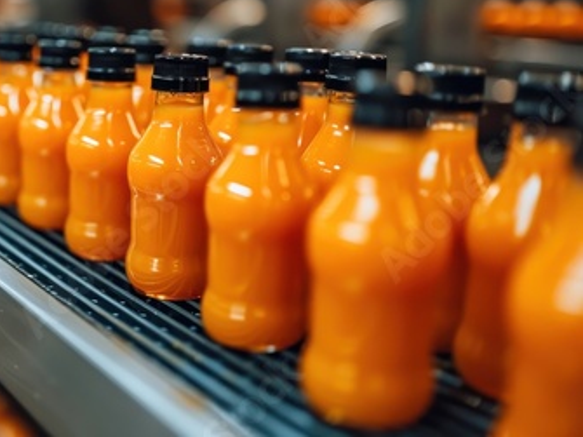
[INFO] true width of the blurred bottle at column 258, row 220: 5 cm
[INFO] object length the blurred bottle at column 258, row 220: 16 cm
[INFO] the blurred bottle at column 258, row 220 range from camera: 65 cm
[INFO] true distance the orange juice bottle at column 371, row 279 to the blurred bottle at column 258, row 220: 8 cm
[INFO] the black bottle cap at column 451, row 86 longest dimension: 4 cm
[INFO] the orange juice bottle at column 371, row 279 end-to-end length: 17 cm
